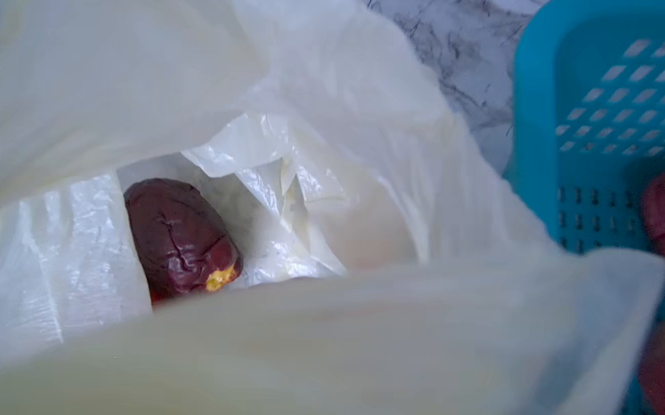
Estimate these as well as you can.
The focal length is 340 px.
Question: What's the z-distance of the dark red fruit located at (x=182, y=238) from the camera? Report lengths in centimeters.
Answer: Roughly 18.4 cm from the viewpoint.

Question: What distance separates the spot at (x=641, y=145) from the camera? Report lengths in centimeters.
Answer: It's about 21.3 cm away.

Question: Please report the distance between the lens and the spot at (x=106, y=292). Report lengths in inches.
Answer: The spot at (x=106, y=292) sits about 6.3 in away.

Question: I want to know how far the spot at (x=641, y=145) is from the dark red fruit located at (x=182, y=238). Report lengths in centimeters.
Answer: Around 25.8 cm.

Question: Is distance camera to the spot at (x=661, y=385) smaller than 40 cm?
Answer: yes

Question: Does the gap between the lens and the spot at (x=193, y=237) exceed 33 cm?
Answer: no

